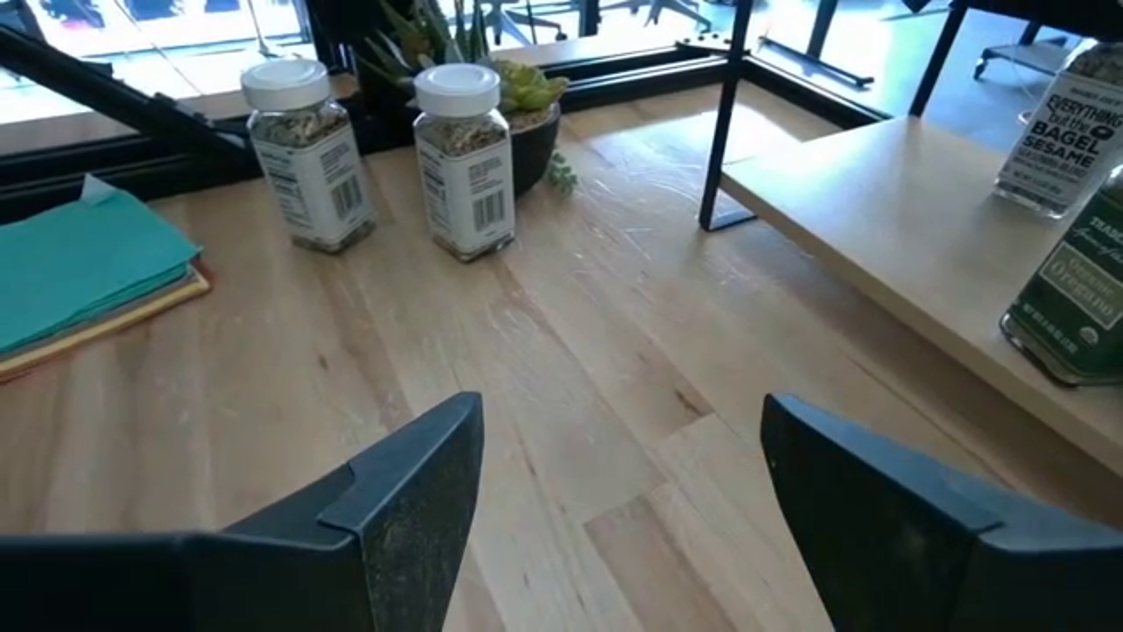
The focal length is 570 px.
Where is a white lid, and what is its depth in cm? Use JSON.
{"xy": [458, 86], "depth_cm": 29.6}
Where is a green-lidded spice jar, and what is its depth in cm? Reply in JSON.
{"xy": [1062, 325], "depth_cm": 22.8}
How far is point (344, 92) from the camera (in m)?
0.53
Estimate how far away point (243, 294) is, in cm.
33.4
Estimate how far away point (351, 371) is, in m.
0.29
